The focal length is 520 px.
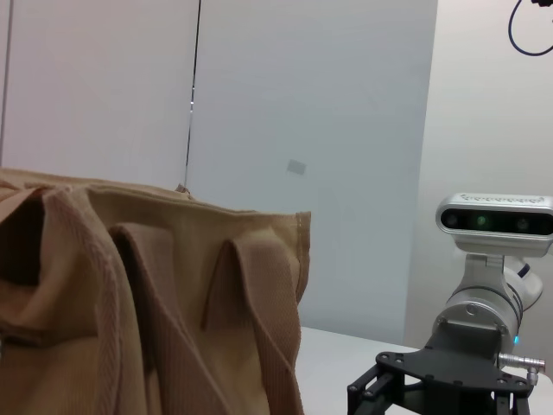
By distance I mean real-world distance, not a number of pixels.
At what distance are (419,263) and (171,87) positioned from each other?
858mm

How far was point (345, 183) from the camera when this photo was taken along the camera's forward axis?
869 mm

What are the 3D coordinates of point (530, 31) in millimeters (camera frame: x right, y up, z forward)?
(682, 468, 1392)

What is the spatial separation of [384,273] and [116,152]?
18.01 inches

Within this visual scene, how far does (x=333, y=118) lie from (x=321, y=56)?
0.104m

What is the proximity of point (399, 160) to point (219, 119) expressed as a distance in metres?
0.318

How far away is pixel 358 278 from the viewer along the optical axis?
87.0 centimetres

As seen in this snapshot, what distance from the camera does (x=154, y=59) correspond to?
80.8cm

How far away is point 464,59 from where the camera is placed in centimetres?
144.6

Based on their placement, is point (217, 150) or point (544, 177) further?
point (544, 177)

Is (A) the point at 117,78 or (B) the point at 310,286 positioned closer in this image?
(A) the point at 117,78

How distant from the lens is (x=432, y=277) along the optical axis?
1398mm

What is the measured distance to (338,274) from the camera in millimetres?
880

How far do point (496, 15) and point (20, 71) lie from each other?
4.124ft

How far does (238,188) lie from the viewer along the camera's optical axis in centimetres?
92.2

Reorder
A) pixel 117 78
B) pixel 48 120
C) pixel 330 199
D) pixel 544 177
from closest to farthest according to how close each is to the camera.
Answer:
1. pixel 48 120
2. pixel 117 78
3. pixel 330 199
4. pixel 544 177

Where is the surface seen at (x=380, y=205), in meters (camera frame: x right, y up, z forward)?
(0.178, 0.007, 0.854)

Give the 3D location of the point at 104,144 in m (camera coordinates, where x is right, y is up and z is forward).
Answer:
(-0.227, 0.089, 0.724)

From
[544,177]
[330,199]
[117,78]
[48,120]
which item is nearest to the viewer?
[48,120]

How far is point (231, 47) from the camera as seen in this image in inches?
35.87

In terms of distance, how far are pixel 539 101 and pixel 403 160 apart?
76.2cm

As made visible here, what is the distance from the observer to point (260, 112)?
2.964ft
